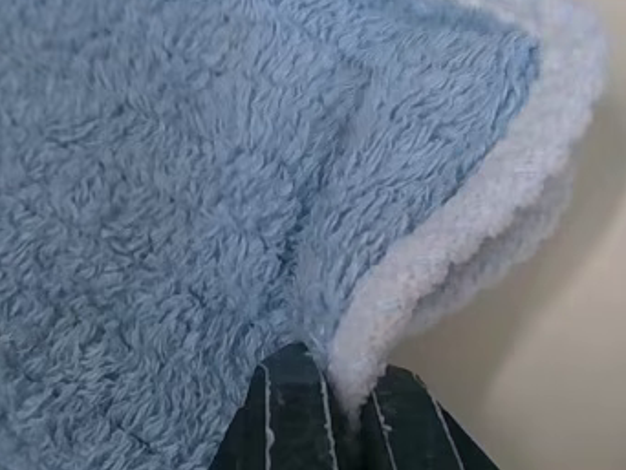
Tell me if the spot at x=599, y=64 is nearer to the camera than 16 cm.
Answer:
Yes
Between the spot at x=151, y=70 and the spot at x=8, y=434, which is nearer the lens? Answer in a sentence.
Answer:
Of the spot at x=8, y=434 and the spot at x=151, y=70, the one in front from the camera's view is the spot at x=8, y=434.
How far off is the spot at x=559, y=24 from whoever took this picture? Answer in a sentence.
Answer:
The photo places the spot at x=559, y=24 at a depth of 10.3 cm.
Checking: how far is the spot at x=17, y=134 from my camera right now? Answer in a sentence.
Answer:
The photo places the spot at x=17, y=134 at a depth of 11.2 cm.
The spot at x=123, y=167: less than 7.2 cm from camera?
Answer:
No
